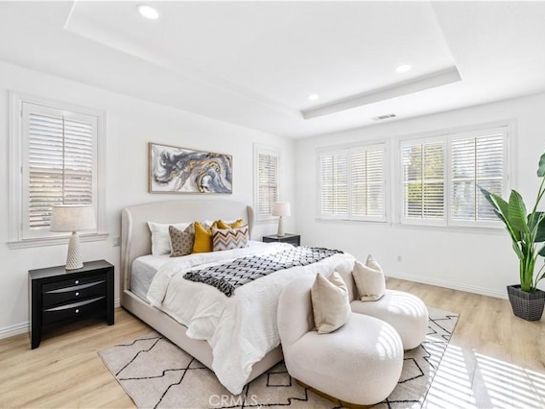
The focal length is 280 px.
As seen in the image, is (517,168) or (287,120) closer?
(517,168)

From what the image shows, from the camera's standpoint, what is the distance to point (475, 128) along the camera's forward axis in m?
3.80

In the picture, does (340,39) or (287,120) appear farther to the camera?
(287,120)

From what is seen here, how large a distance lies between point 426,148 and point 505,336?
2.68 meters

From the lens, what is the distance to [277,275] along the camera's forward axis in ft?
7.84

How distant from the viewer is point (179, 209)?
3.95 metres

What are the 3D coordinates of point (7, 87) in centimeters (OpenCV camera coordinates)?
(-250, -110, 279)

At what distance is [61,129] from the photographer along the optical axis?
3.10 meters

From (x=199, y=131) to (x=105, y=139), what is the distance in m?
1.29

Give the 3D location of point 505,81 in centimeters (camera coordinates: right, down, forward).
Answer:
(250, -132, 295)

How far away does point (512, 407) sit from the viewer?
69.3 inches

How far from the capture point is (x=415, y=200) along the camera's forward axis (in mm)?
4385

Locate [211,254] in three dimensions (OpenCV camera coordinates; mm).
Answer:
(-673, 561, 3196)

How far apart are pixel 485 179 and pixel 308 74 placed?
9.11ft

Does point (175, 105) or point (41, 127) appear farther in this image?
point (175, 105)

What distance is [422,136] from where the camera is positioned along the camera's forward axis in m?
4.28

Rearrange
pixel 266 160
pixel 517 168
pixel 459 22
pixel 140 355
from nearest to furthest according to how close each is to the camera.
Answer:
pixel 459 22 < pixel 140 355 < pixel 517 168 < pixel 266 160

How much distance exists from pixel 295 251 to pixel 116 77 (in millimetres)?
2693

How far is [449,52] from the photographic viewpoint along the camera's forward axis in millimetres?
2594

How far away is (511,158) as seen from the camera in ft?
11.5

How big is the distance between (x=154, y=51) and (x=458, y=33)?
8.36 ft

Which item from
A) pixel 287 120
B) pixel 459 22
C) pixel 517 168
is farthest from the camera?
pixel 287 120

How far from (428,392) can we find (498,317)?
6.00 feet
